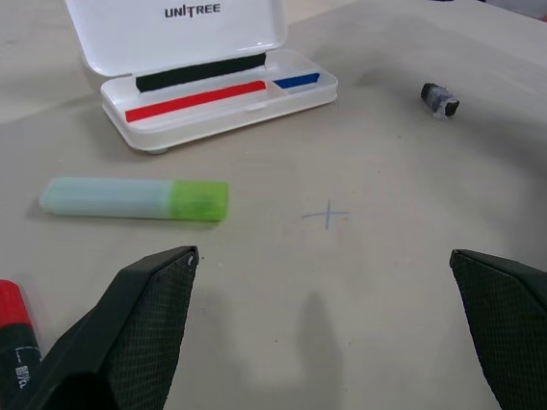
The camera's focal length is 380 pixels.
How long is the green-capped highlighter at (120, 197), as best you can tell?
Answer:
10.2 cm
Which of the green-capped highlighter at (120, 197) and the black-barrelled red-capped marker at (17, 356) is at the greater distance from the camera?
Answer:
the green-capped highlighter
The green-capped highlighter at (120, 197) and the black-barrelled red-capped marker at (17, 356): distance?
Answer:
9.3 cm
